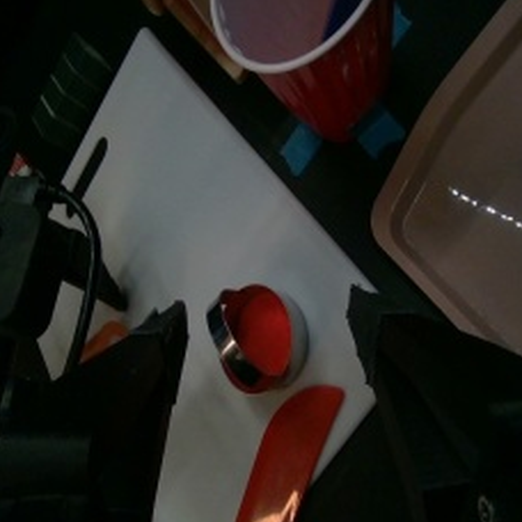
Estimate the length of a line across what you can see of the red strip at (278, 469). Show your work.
Physical size: about 4.5 cm
Edge pixels: (254, 460), (309, 481)
Size in the image = sqrt((309 - 254)^2 + (481 - 460)^2) = 59 px
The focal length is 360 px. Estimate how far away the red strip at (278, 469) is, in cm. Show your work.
Distance from the camera = focal length * physical size / size in the image = 360 * 4.5 / 59 = 27.5 cm
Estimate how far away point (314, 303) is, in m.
0.280
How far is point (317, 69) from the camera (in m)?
0.183
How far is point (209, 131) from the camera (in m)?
0.363
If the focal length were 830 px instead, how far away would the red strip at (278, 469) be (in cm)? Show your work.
Distance from the camera = focal length * physical size / size in the image = 830 * 4.5 / 59 = 63.3 cm
